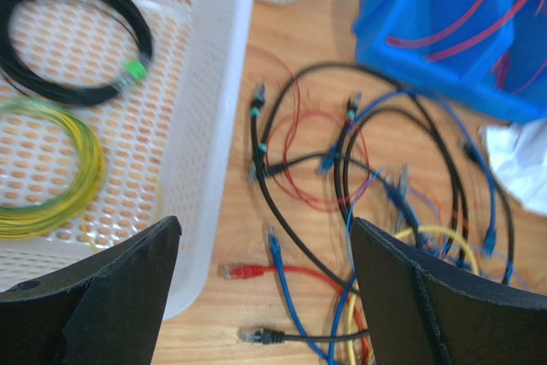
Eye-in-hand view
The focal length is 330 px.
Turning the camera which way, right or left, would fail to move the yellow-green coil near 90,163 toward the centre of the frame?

right

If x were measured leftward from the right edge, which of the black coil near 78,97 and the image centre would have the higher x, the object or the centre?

the object

